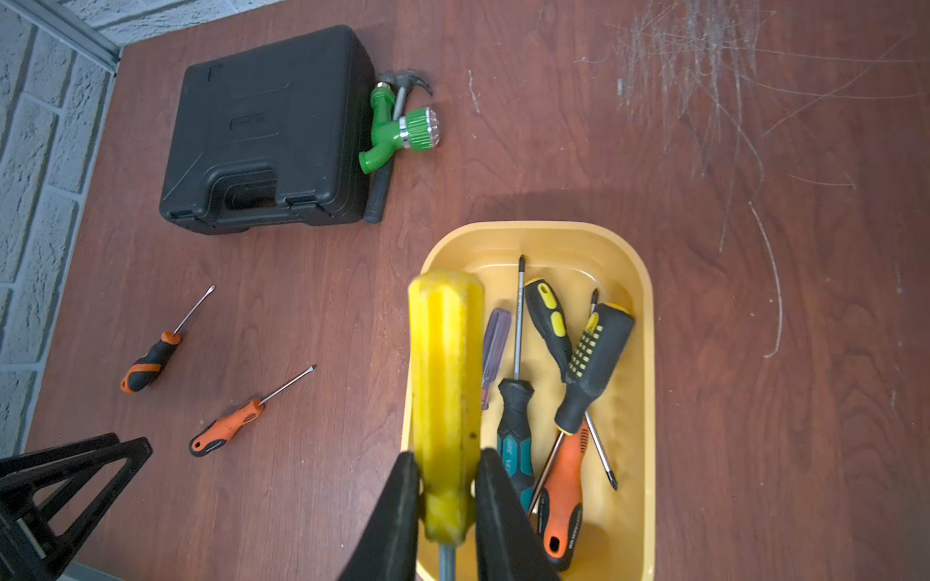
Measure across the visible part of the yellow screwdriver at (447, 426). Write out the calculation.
Real span ≈ 1.7 cm
Edge pixels: (411, 426), (480, 426)
Span in pixels = 480 - 411 = 69 px
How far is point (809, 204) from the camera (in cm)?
26.0
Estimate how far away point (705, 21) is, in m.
0.306
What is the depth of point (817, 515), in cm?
22.6
